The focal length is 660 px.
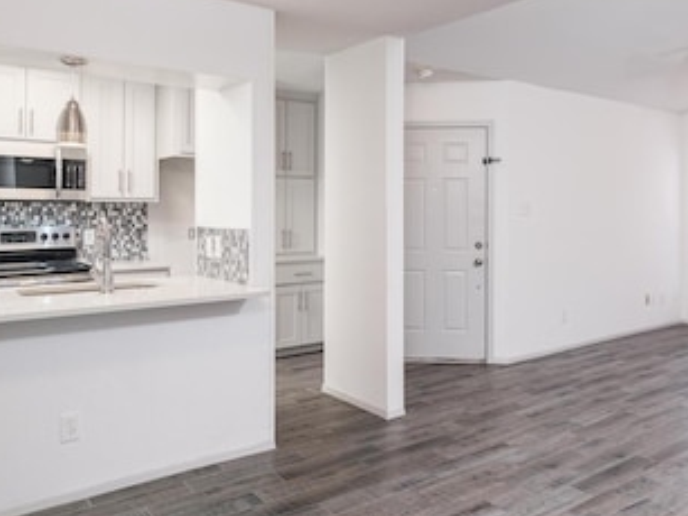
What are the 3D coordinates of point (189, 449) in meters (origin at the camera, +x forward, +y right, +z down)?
(3.56, -0.74, 0.95)

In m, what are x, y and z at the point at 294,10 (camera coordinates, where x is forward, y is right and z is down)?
(3.54, -0.25, -1.34)

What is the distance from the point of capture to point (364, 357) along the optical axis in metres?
4.42

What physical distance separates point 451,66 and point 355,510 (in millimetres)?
3362

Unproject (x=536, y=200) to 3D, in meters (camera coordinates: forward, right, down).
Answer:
(5.78, 1.76, -0.52)

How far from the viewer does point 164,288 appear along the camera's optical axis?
3628 millimetres

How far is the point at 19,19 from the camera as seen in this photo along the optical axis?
294cm

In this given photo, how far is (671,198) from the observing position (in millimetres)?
7045

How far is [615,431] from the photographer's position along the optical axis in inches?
150

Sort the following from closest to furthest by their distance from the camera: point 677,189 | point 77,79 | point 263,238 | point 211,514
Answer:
point 211,514, point 263,238, point 77,79, point 677,189

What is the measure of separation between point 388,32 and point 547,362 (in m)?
3.18

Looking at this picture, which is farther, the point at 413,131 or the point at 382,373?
the point at 413,131

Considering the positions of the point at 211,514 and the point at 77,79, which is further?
the point at 77,79

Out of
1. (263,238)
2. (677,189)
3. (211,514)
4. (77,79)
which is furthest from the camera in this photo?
(677,189)

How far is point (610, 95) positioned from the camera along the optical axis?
6144mm

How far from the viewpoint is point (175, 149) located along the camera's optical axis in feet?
17.3

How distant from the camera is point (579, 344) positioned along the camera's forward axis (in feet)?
20.1

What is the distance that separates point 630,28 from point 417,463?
3.45m

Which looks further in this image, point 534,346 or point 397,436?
point 534,346

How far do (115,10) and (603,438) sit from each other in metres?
3.40

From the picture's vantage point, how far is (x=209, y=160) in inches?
157

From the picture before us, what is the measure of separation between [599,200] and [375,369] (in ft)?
10.8

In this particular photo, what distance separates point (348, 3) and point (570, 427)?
2763mm
